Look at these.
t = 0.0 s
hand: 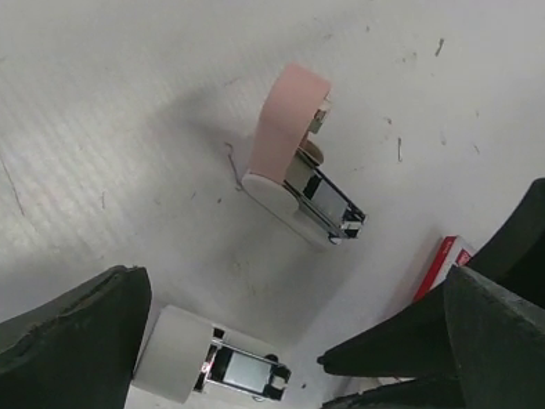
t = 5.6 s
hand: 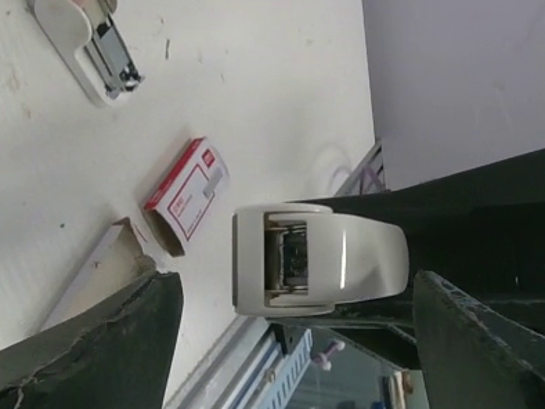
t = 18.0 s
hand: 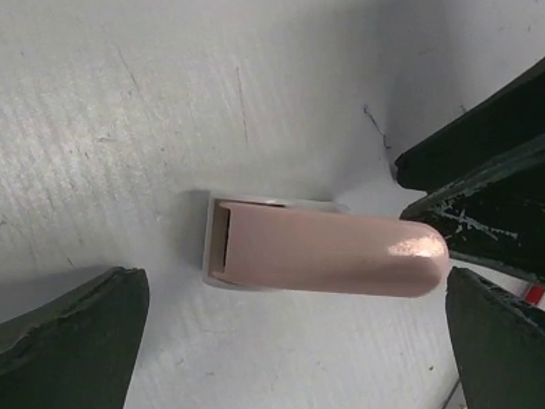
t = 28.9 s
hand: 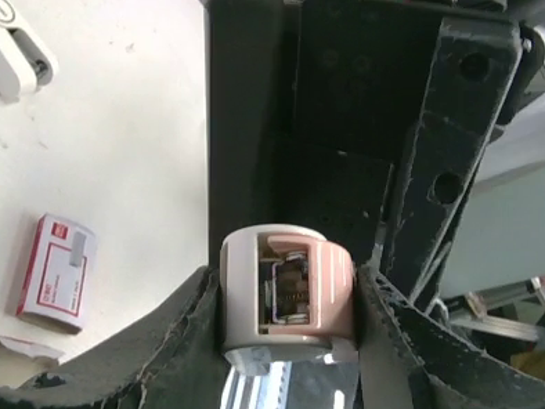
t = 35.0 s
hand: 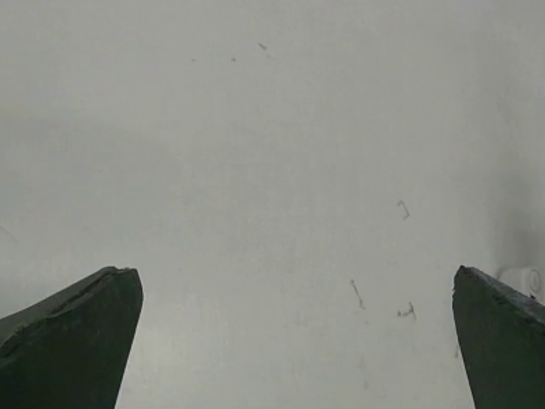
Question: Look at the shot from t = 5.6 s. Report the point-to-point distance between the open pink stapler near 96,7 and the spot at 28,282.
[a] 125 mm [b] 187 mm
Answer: a

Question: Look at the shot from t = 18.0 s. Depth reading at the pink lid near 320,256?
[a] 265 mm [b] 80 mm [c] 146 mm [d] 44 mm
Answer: c

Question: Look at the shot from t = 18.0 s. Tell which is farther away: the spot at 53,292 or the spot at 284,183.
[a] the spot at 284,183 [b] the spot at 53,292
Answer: a

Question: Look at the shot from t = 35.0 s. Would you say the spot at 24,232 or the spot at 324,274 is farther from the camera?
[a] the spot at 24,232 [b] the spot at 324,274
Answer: b

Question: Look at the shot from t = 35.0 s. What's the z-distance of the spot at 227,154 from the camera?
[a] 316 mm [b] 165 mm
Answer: a

